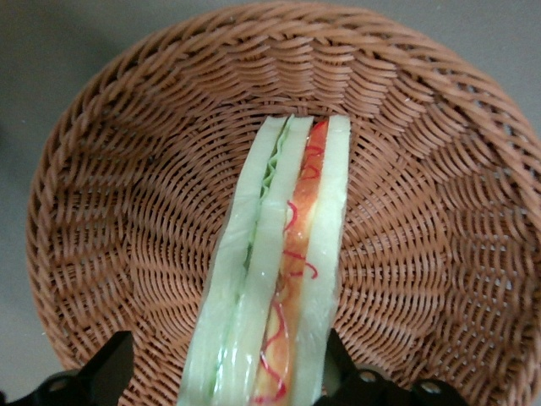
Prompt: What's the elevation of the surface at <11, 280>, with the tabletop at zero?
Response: 0 millimetres

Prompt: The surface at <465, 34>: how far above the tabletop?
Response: 0 millimetres

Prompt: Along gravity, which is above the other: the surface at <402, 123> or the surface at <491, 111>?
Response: the surface at <491, 111>

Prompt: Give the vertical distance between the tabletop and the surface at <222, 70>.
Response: 36 millimetres

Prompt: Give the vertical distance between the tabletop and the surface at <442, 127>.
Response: 38 millimetres

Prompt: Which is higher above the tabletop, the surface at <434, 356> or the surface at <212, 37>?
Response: the surface at <212, 37>

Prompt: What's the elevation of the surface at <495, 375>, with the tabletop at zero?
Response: 47 millimetres

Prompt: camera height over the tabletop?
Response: 210 millimetres

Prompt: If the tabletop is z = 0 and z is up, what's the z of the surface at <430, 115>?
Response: 38 millimetres

